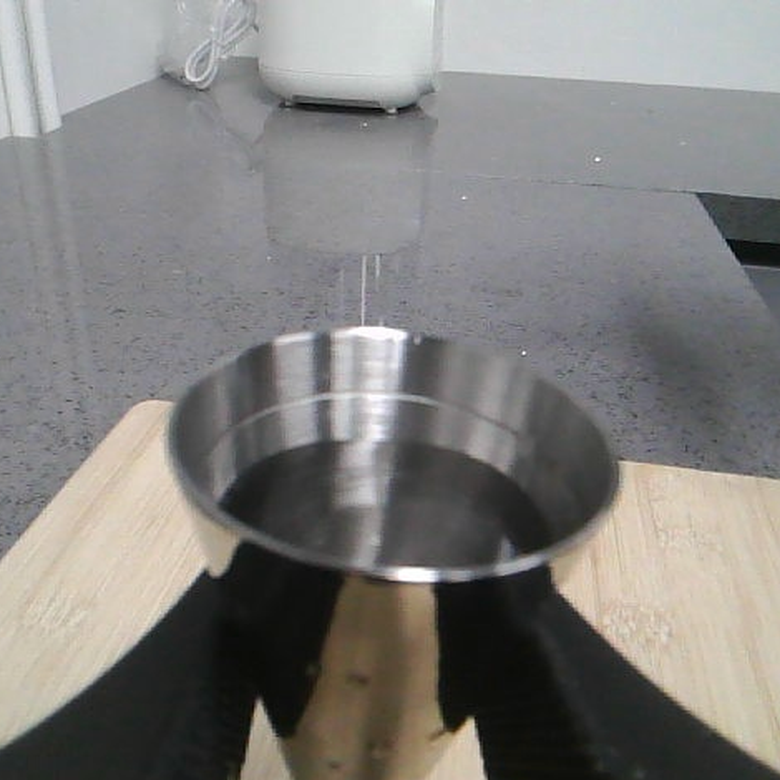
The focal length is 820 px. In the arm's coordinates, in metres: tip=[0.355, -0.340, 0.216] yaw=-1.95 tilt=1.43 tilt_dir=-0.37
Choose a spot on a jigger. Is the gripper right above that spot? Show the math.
Jigger: pixel (384, 482)
Going straight down, the gripper lands at: (369, 598)
Offset right in the picture ≈ 0.002 m
Offset up in the picture ≈ 0.001 m
Picture right, in the arm's axes = (cos(yaw), sin(yaw)) = (cos(-1.95), sin(-1.95)) = (-0.370, -0.929)
Picture up, in the arm's axes = (-sin(yaw), cos(yaw)) = (0.929, -0.370)
Move = offset right * picture right + offset up * picture up = 0.002 * (-0.370, -0.929) + 0.001 * (0.929, -0.370) = (0.000, -0.002) m
Target = tip + move = (0.355, -0.340) + (0.000, -0.002) = (0.355, -0.342) m
Distance to move = sqrt(0.000^2 + (-0.002)^2) = 0.002 m
Lined up (within 0.02 m)? 0.002 < 0.02, so yes
